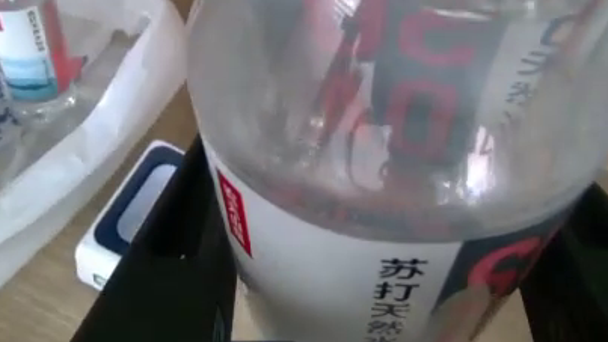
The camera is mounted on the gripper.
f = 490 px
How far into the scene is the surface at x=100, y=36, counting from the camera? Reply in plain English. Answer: 48.6 centimetres.
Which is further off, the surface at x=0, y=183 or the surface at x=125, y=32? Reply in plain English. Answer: The surface at x=125, y=32 is farther.
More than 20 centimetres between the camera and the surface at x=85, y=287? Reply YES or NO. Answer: YES
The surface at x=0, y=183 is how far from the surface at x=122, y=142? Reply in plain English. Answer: About 10.6 centimetres.
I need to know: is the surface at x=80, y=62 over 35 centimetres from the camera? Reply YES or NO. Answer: YES
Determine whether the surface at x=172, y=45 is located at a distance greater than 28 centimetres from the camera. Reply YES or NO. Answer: YES
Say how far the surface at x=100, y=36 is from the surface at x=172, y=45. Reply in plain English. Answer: Looks like 8.3 centimetres.
